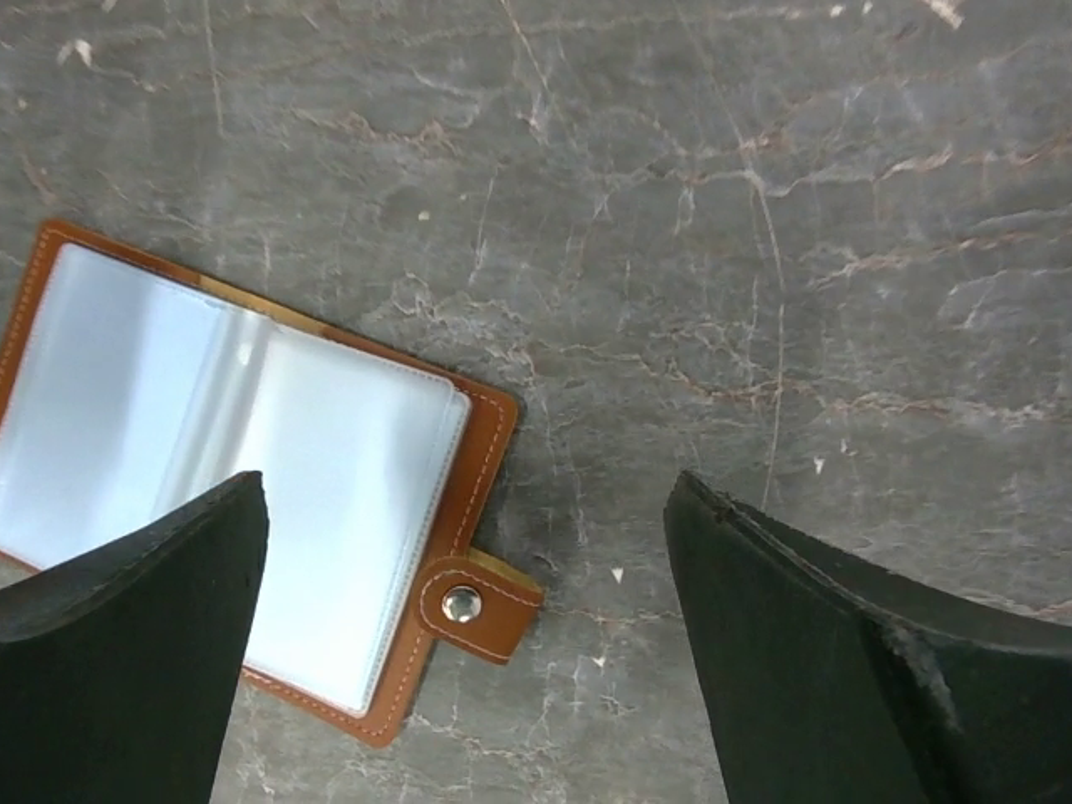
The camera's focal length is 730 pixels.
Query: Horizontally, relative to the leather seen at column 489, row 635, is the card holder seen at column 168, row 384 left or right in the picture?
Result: Left
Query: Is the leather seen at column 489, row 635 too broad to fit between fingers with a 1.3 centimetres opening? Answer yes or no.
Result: Yes
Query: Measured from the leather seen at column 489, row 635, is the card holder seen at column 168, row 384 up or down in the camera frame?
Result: Up
